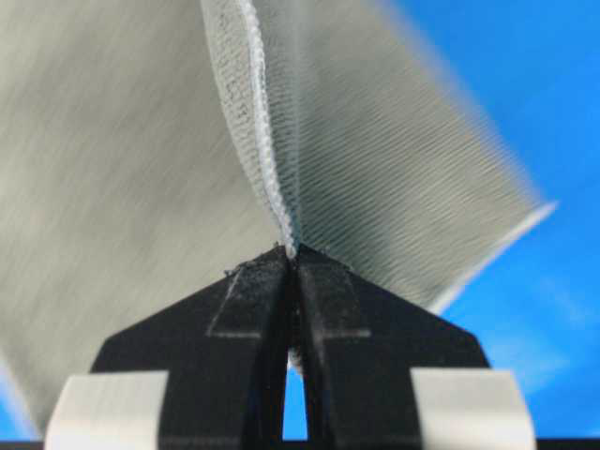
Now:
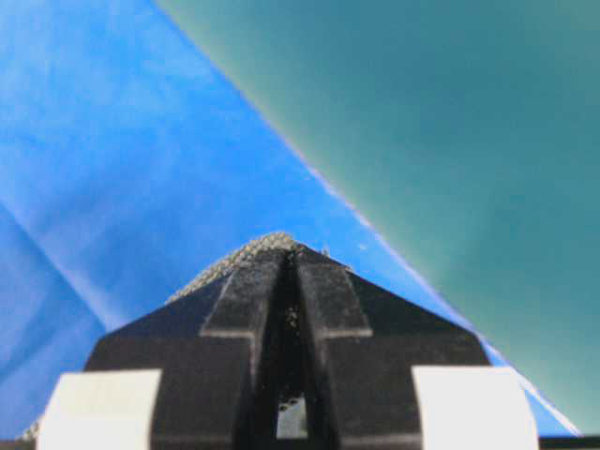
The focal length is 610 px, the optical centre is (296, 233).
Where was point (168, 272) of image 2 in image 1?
out of view
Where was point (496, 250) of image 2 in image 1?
out of view
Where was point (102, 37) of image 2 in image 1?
out of view
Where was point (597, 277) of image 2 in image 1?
out of view
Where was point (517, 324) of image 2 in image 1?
out of view
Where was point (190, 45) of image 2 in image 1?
out of view
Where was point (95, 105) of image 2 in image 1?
out of view
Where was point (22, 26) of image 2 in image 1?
out of view
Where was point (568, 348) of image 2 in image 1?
out of view
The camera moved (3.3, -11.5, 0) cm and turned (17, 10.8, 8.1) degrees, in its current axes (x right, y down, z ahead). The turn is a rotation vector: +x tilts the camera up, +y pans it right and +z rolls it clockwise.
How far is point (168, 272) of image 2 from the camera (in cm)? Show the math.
Match in image 1: out of view, so can't triangulate
Depth by eye ≈ 35.4 cm
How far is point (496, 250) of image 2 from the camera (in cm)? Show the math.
Match in image 1: out of view, so can't triangulate
Depth by eye ≈ 30.7 cm
